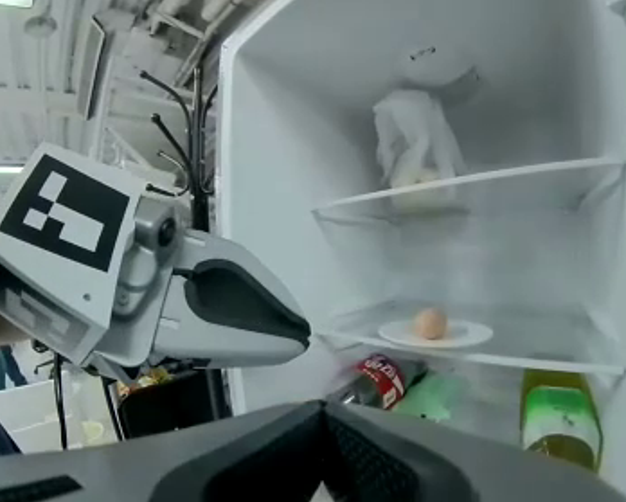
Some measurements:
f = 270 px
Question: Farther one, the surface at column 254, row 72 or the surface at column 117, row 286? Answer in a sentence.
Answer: The surface at column 254, row 72 is further away.

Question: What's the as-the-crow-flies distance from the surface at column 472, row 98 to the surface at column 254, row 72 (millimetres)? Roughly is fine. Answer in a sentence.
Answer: They're about 396 mm apart.

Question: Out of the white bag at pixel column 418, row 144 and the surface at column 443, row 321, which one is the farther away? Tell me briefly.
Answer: Looks like the white bag at pixel column 418, row 144.

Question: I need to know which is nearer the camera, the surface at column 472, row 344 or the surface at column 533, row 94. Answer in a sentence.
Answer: The nearer one is the surface at column 472, row 344.

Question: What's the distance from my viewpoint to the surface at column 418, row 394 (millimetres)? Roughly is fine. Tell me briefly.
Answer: Depth: 439 mm.

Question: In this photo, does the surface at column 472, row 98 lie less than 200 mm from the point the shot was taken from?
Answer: No.

